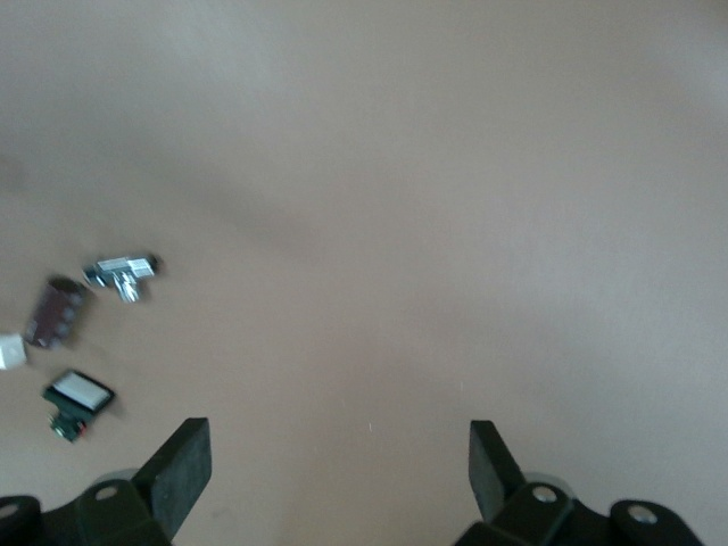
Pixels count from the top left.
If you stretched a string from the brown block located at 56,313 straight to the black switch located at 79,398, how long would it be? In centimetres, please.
8.1 centimetres
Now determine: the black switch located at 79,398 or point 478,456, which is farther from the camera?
The black switch located at 79,398
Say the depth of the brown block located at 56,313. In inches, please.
15.2 inches
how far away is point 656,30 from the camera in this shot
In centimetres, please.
34.9 centimetres
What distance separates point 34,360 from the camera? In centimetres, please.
42.0 centimetres
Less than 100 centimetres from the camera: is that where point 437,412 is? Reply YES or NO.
YES
